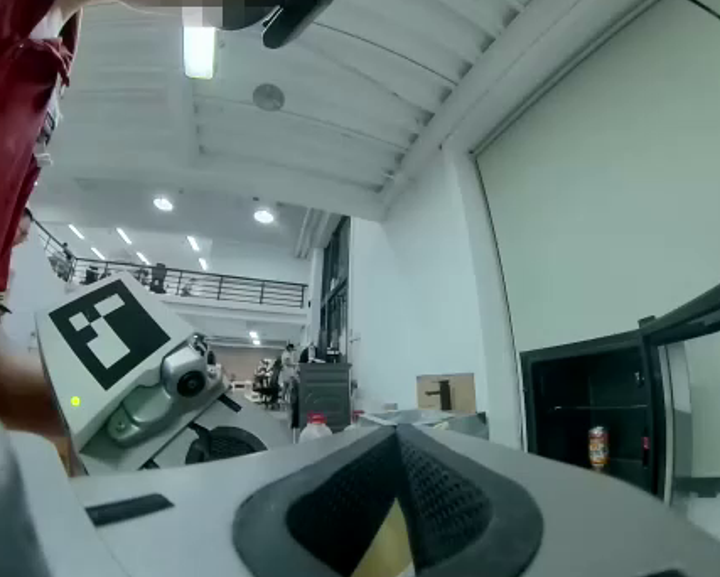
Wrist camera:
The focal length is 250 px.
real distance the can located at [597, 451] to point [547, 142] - 1.68 m
